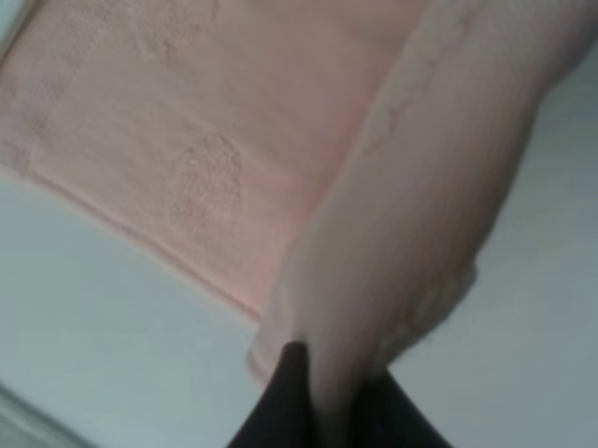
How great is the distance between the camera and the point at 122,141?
0.653 feet

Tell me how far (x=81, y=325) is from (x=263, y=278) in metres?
0.065

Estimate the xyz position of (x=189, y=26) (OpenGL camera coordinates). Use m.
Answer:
(-0.038, 0.067, -0.198)

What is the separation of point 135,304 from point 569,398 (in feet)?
0.507

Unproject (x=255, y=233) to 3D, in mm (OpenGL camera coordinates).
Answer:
(-15, -5, -199)

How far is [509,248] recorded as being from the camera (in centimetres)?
20.1

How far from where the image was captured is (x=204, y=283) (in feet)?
0.656

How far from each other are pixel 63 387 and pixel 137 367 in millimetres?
27

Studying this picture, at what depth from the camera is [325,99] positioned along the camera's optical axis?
0.649 ft

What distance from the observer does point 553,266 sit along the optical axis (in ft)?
0.660

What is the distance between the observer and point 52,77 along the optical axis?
19.9 centimetres

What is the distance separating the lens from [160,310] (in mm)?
200

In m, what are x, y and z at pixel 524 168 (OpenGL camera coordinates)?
(0.080, 0.018, -0.202)

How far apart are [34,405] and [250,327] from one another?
79 mm

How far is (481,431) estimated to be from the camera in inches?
7.85

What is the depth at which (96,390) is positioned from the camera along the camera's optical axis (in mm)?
199

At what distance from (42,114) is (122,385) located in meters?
0.099

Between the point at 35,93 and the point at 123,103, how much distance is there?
1.23 inches
